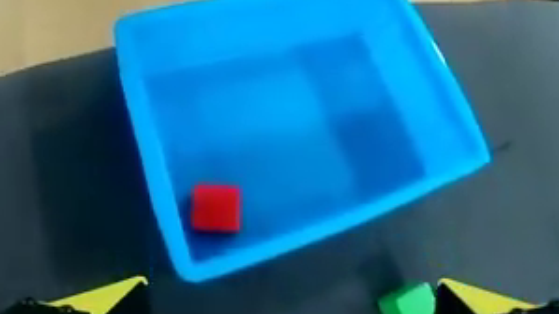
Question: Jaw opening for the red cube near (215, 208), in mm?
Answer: 31 mm

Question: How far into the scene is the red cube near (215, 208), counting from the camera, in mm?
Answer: 236 mm

